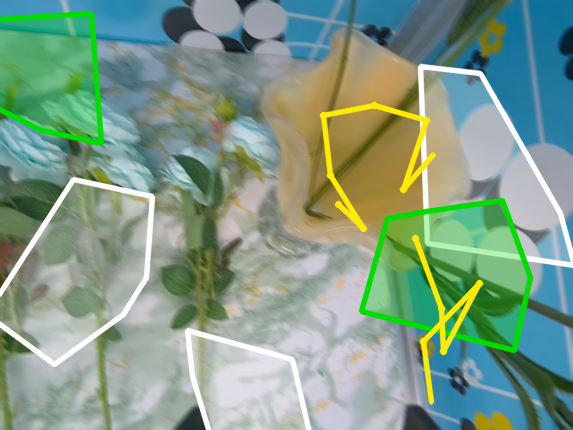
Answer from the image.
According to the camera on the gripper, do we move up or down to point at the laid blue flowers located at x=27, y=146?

Up

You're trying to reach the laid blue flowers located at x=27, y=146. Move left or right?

Left

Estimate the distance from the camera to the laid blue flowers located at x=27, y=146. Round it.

28 cm

